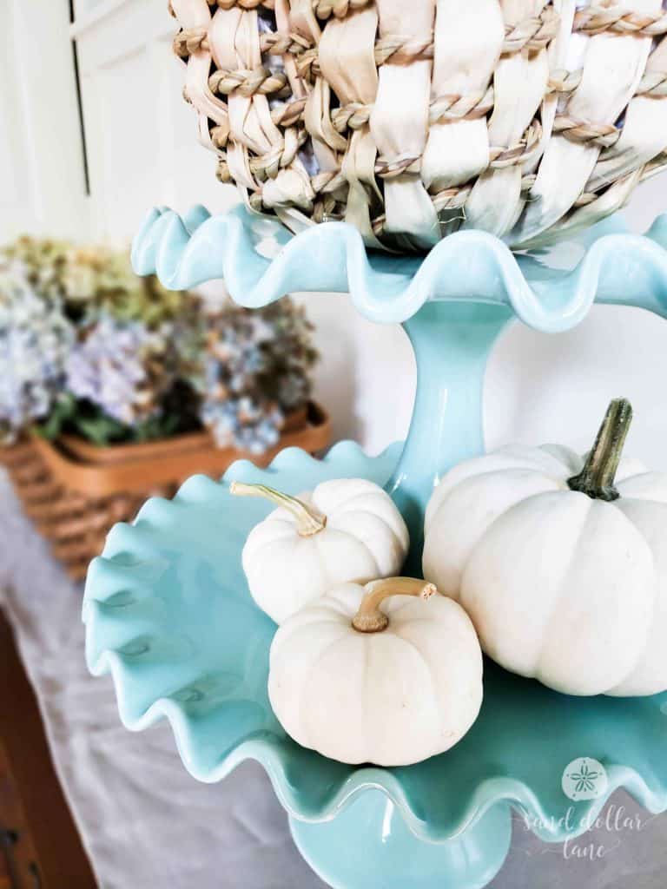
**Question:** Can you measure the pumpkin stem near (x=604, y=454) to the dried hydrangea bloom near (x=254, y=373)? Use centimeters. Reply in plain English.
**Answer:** Straight-line distance, the pumpkin stem near (x=604, y=454) to the dried hydrangea bloom near (x=254, y=373): 41.3 centimeters.

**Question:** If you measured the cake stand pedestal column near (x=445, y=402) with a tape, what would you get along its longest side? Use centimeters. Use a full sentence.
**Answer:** The longest measurement of the cake stand pedestal column near (x=445, y=402) is around 12.6 centimeters.

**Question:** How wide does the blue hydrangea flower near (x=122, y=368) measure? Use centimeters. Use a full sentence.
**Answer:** The blue hydrangea flower near (x=122, y=368) has a width of 8.1 centimeters.

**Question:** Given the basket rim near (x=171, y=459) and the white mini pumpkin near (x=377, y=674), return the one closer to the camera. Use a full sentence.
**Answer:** Between the basket rim near (x=171, y=459) and the white mini pumpkin near (x=377, y=674), the one closer to the camera is the white mini pumpkin.

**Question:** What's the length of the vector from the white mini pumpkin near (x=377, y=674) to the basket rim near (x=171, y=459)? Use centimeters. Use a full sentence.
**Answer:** The Euclidean distance from the white mini pumpkin near (x=377, y=674) to the basket rim near (x=171, y=459) measures 44.5 centimeters.

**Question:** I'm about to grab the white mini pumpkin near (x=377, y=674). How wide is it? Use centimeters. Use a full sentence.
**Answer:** A grasp on the white mini pumpkin near (x=377, y=674) requires a jaw opening of about 7.4 centimeters.

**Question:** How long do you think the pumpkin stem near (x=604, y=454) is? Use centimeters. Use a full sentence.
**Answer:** The actual length of the pumpkin stem near (x=604, y=454) is close to 4.0 centimeters.

